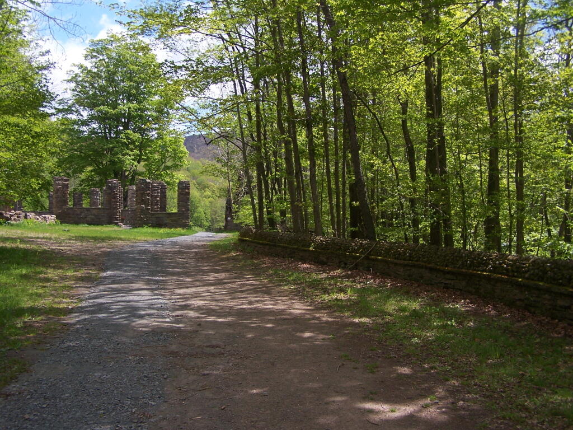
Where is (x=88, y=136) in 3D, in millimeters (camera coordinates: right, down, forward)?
(-16022, -6305, 35094)

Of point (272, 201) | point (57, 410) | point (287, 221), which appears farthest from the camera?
point (287, 221)

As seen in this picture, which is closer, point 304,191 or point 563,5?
point 563,5

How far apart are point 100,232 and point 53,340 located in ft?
63.1

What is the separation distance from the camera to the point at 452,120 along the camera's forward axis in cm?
1220

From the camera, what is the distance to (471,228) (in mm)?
12977

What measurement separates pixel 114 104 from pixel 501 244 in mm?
32654

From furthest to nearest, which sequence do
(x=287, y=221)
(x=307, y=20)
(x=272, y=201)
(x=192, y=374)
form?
(x=287, y=221) → (x=272, y=201) → (x=307, y=20) → (x=192, y=374)

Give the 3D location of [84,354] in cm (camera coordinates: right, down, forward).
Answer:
(-228, 157, 490)

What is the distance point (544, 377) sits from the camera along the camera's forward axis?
4484mm

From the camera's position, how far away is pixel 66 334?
223 inches

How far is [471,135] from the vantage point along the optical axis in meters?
11.7

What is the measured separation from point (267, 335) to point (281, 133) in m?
10.9

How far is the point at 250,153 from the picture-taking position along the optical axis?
20406 mm

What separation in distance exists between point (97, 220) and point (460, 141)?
27.7 m

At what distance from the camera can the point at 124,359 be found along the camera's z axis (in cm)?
477

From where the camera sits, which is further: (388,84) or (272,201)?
(272,201)

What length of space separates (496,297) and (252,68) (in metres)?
10.1

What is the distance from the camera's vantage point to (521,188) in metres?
12.7

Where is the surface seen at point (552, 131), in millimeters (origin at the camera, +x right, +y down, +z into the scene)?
(7204, -2255, 11789)

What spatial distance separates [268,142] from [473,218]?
9.53 m

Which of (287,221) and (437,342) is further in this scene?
(287,221)

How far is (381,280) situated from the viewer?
9.79 metres
